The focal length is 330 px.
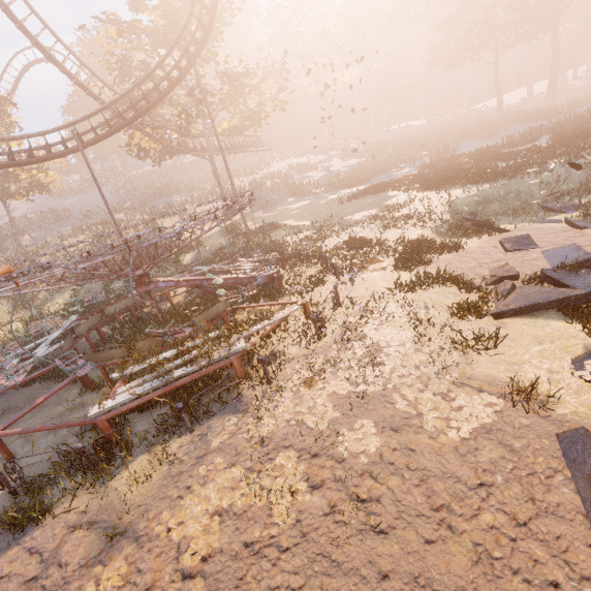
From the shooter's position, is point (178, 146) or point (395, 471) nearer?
point (395, 471)

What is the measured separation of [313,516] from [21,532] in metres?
5.27

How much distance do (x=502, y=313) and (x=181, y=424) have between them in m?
7.92

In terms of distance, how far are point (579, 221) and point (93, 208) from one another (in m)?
52.5

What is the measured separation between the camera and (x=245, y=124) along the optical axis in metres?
32.1

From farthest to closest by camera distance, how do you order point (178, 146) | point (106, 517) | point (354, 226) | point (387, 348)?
point (178, 146)
point (354, 226)
point (387, 348)
point (106, 517)

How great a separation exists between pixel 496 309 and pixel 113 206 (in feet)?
161

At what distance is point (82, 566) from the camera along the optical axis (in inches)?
190

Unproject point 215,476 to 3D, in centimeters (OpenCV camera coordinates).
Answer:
(-139, 312, 565)

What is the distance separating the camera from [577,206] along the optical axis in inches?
534

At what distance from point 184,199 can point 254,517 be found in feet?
144

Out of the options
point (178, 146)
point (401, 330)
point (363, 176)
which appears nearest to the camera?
point (401, 330)

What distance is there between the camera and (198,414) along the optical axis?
6932mm

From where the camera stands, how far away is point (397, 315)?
9.07m

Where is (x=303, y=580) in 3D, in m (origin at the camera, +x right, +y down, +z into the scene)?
(0.09, 3.39, 3.95)

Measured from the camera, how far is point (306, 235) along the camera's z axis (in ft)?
66.0

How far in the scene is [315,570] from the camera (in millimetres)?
4002

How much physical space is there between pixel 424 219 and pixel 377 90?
5640cm

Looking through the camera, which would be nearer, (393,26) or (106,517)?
(106,517)

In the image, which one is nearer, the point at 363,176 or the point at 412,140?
the point at 363,176

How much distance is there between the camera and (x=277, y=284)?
13.6 metres

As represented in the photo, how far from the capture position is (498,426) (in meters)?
5.59

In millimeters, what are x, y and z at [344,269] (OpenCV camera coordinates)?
(1962, -1064, 13414)
